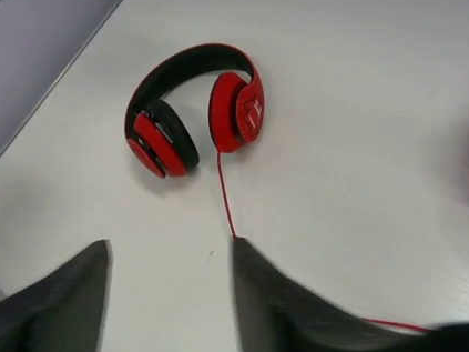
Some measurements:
Prompt: Estimate how much forward motion is left before the fingertips come level with the headphones near 156,136. (in millimetres)
Response: 253 mm forward.

Prompt: Sideways move to line up with the headphones near 156,136, please. (in millimetres)
Response: Approximately 22 mm left.

